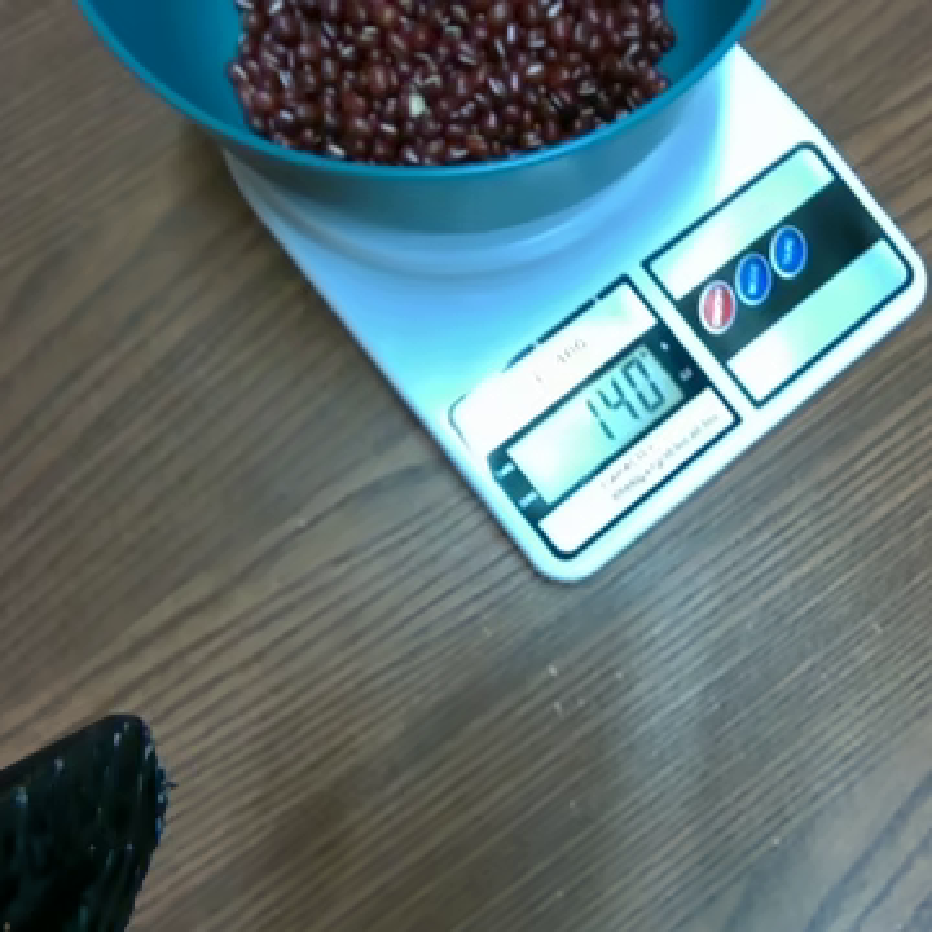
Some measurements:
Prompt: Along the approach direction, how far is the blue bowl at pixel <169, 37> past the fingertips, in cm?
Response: 15.8 cm

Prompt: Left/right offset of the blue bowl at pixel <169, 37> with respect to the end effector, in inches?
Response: Left: 3.9 in

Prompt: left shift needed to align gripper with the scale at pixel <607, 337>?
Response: Nope

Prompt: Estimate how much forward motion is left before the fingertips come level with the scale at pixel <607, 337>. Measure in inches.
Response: 6.6 in

